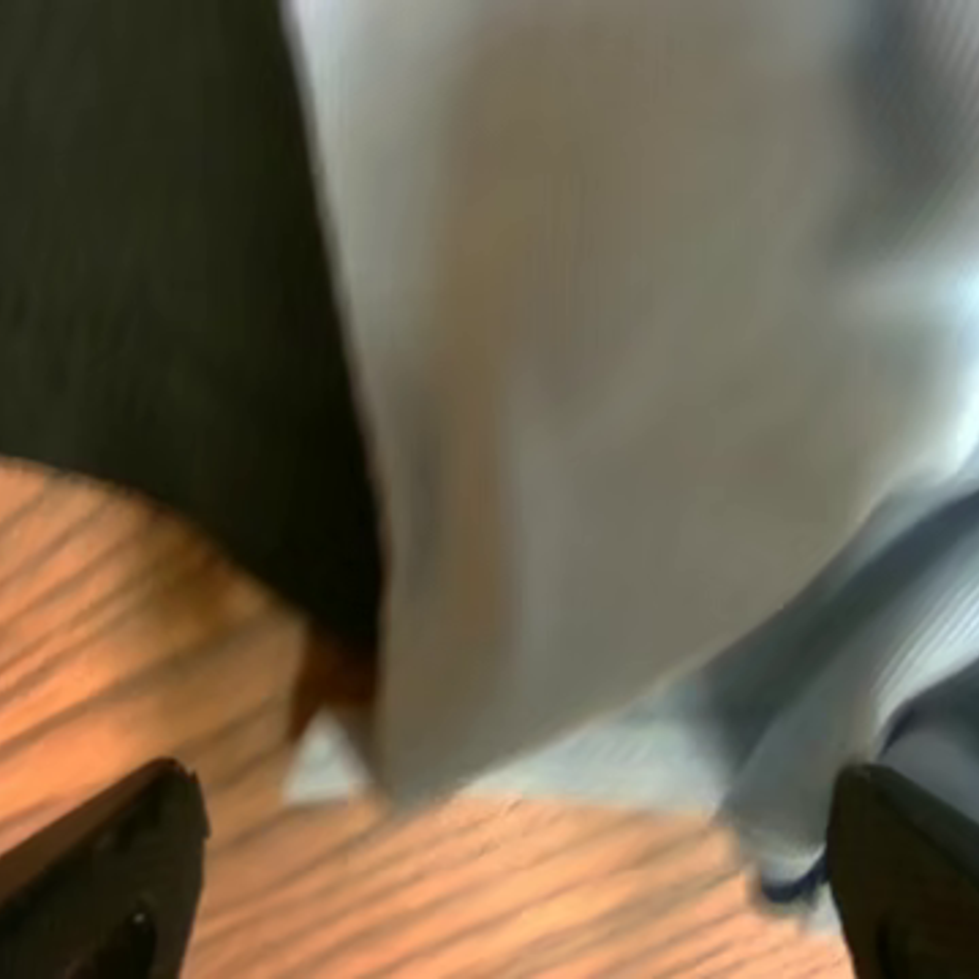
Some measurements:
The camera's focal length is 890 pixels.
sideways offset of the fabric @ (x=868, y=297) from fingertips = 3.6 cm right.
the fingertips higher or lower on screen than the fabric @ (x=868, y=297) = Lower.
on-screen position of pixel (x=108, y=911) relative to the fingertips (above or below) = Below.
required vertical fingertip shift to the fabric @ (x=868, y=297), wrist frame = 5.1 cm up.
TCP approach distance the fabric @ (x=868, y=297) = 1.7 cm.
